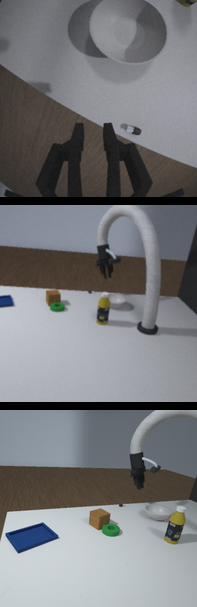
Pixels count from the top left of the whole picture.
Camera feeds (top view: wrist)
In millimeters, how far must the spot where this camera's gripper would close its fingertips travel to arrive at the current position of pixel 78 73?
129

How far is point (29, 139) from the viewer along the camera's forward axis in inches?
42.29

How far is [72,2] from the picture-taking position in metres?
0.175

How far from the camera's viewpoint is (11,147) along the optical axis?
119.1 centimetres

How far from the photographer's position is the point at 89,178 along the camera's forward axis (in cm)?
112.1

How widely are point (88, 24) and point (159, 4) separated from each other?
0.165 metres

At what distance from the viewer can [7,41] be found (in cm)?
21.0

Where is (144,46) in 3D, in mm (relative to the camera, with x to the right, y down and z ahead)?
(84, -94, 178)

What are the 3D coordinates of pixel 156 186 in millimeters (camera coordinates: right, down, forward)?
(818, 1222, 1077)

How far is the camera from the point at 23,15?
0.619 ft

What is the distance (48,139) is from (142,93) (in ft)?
3.603

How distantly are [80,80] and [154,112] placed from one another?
0.167 meters

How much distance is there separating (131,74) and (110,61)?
0.149 feet

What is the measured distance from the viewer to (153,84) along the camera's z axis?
0.662 feet

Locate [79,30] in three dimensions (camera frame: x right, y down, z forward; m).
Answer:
(-0.037, -0.134, 0.191)

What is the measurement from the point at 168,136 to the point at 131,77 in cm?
17.1

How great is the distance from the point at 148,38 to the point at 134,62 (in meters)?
0.069

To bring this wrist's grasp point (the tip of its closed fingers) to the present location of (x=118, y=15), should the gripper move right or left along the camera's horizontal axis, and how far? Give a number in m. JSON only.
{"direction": "right", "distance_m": 0.044}

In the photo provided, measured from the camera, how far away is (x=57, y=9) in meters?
0.181

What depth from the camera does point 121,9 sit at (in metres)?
0.158
